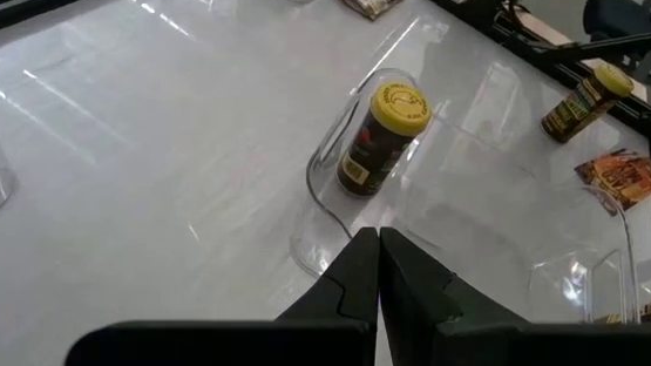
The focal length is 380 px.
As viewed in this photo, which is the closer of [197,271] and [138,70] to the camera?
[197,271]

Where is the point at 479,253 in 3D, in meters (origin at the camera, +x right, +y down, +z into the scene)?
(0.157, 0.072, 0.379)

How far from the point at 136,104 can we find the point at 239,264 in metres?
0.18

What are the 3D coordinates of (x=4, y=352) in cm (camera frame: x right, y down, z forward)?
(-19.6, 10.4, 24.2)

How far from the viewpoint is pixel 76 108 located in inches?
13.55

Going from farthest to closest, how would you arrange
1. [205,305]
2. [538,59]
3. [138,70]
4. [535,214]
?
[538,59] → [535,214] → [138,70] → [205,305]

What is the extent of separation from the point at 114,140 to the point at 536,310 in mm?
423

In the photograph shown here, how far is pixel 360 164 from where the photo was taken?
338mm

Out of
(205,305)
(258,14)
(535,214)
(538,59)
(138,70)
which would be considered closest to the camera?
(205,305)

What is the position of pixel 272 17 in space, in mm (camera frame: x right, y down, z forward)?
(-67, -214, 491)

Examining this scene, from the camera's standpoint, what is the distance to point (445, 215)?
39.3 centimetres

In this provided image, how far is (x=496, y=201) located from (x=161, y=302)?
35.3cm

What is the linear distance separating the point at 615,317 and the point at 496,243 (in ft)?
0.48

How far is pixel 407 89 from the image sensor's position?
307mm

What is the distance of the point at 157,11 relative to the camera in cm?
43.8

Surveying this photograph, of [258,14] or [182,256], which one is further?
[258,14]

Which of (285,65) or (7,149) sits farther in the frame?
(285,65)

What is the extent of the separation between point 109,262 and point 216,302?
82mm

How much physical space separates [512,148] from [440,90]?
121 mm

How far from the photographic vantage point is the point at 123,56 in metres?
0.39

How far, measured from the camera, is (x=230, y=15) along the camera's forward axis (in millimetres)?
468

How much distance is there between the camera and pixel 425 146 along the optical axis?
44.2cm

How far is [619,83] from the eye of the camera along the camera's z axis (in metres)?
0.44
